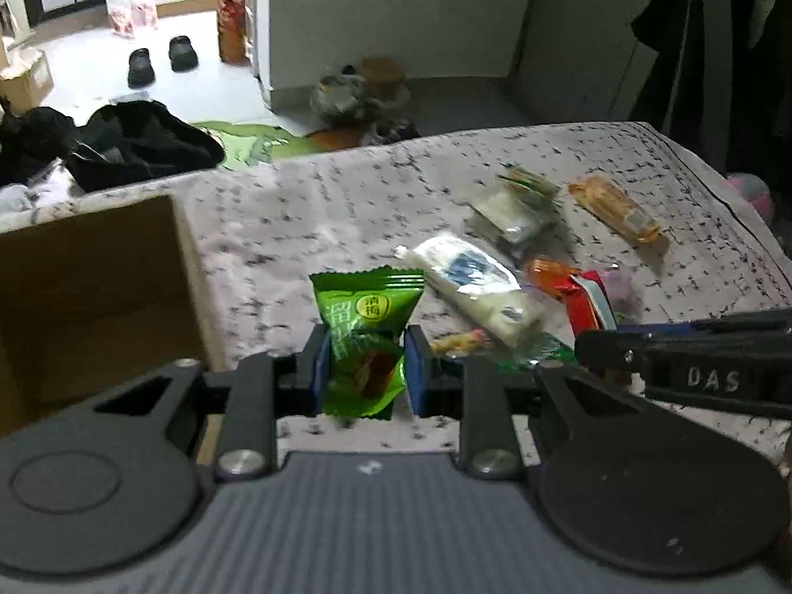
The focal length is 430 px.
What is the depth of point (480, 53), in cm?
145.5
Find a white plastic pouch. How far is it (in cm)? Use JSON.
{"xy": [476, 287], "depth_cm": 31.1}
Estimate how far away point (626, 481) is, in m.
0.048
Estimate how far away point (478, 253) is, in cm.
33.1
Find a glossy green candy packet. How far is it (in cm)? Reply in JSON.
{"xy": [365, 339], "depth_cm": 14.2}
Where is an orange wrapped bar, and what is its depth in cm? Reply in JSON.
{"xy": [615, 209], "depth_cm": 38.7}
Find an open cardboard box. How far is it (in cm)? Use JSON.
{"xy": [78, 299], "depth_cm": 26.4}
